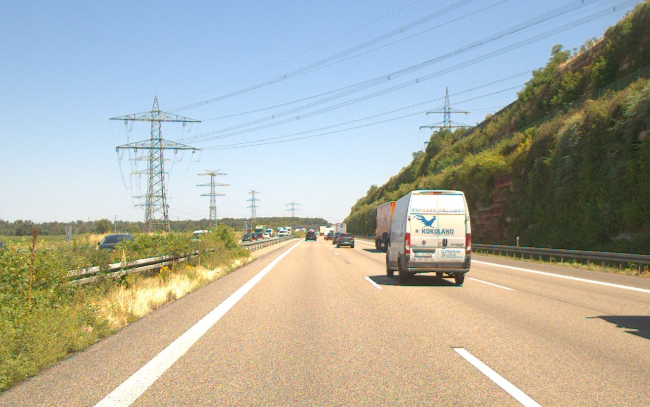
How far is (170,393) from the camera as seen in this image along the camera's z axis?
24.2 ft

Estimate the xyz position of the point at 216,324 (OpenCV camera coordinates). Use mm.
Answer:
(-1781, 1885, 13011)

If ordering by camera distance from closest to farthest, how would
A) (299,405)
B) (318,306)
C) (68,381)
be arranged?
(299,405)
(68,381)
(318,306)

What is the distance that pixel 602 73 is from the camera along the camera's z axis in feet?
203

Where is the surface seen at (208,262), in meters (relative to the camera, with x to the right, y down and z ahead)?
(-4.25, 2.05, 28.92)

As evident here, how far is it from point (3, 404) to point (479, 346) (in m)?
6.23

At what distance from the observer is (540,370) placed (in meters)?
8.87

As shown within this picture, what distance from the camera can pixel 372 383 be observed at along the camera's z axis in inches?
315

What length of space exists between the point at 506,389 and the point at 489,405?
718 mm

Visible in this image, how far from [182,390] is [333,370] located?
1860mm

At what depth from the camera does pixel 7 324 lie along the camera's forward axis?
8.97 metres

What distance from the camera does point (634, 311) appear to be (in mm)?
15839

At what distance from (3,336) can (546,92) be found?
75257mm

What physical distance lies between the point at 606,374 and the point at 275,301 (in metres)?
9.71

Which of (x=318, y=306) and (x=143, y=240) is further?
(x=143, y=240)

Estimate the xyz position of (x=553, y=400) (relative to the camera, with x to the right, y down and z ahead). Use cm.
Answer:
(209, 172, 726)

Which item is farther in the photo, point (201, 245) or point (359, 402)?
point (201, 245)

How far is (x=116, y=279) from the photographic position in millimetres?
17894

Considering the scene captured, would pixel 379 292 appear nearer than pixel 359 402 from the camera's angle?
No

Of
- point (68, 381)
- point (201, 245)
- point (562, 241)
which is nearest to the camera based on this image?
point (68, 381)

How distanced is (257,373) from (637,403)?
3807mm

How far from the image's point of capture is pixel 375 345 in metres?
10.7

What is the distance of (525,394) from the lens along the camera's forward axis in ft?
25.7
